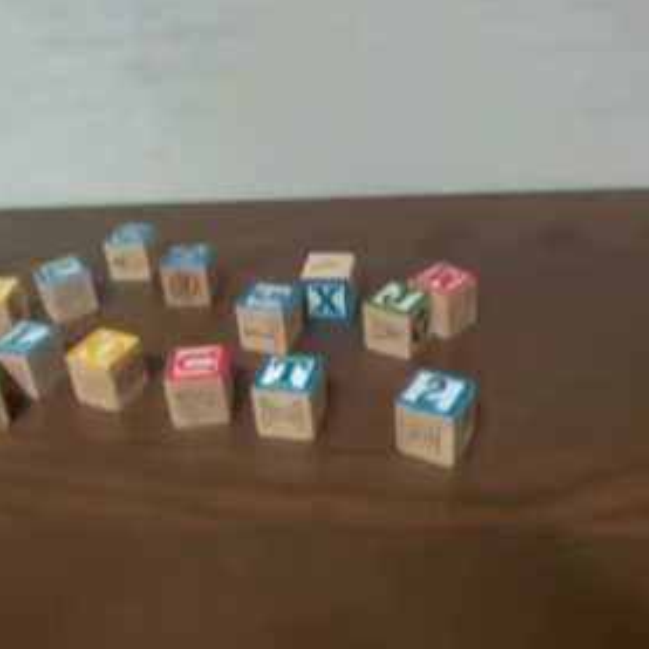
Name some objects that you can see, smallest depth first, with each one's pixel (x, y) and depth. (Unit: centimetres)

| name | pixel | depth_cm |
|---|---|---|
| wooden alphabet block | [434, 411] | 34.5 |
| wooden alphabet block | [289, 390] | 36.7 |
| wooden alphabet block | [197, 380] | 38.2 |
| wooden alphabet block | [108, 369] | 39.7 |
| wooden alphabet block | [397, 317] | 42.2 |
| wooden alphabet block | [268, 315] | 43.4 |
| wooden alphabet block | [453, 291] | 43.7 |
| wooden alphabet block | [329, 279] | 46.2 |
| wooden alphabet block | [186, 270] | 48.7 |
| wooden alphabet block | [66, 294] | 48.9 |
| wooden alphabet block | [130, 247] | 52.3 |

